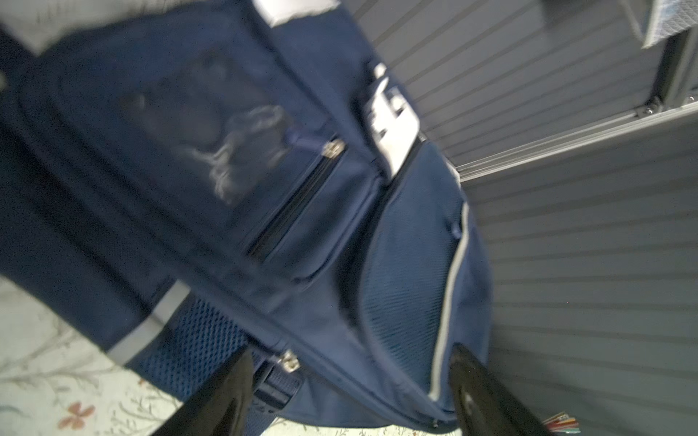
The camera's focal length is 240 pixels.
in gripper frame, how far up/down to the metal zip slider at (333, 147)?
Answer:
up by 4.8cm
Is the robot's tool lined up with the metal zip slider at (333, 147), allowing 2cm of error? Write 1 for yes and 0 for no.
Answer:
0
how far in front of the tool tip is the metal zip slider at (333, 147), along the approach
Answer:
13.0cm
